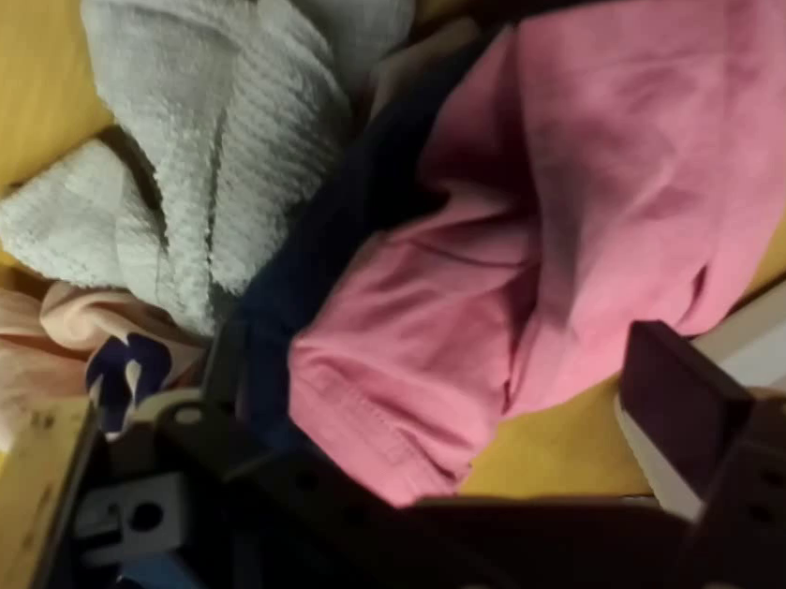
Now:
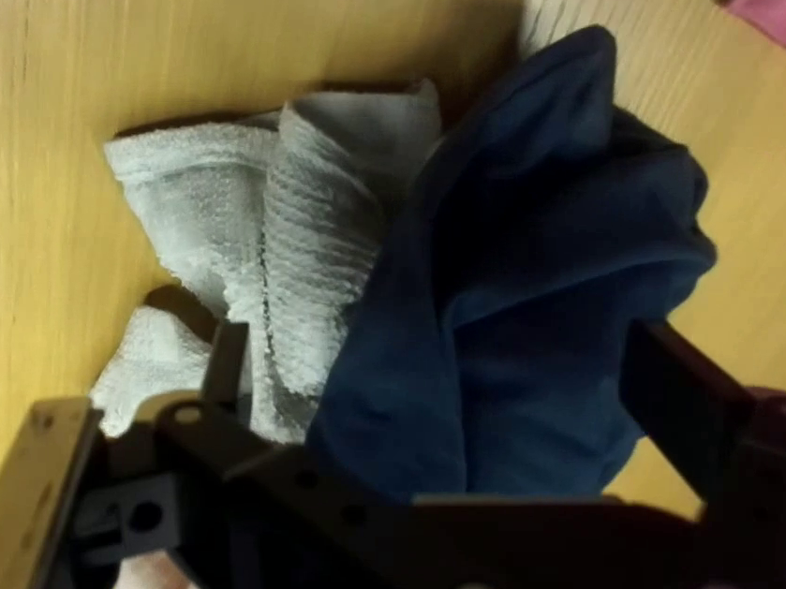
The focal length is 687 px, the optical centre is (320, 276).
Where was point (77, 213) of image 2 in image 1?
out of view
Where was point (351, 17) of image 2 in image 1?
out of view
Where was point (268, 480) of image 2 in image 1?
on the gripper
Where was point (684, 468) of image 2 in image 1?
on the gripper
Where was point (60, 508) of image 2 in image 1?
on the gripper
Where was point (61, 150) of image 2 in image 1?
out of view
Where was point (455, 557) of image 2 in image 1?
on the gripper
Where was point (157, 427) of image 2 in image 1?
on the gripper
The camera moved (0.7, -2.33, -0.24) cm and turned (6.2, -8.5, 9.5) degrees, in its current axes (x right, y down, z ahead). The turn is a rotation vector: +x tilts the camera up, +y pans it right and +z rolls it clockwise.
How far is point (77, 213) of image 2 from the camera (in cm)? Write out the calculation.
Match in image 1: out of view, so can't triangulate
Depth ~ 25.6 cm
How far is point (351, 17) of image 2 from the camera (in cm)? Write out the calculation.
Match in image 1: out of view, so can't triangulate
Depth ~ 22.8 cm
